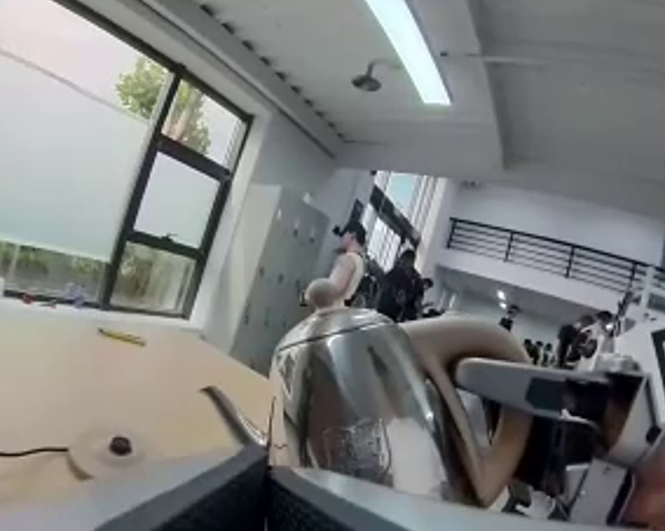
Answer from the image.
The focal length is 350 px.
Prompt: Find the depth of the spot at pixel (167, 284). Roughly is fine.
Response: Roughly 312 centimeters.

Prompt: Are the camera and the kettle at (366, 401) more than 10 centimeters apart?
Response: yep

Prompt: camera-to-spot at pixel (223, 197) minus camera-to-spot at pixel (151, 148)? Roughly is fine.
Response: The spot at pixel (223, 197) sits 75 centimeters further back.

Prompt: Say the depth of the spot at pixel (73, 171). Roughly is fine.
Response: It's about 216 centimeters away.

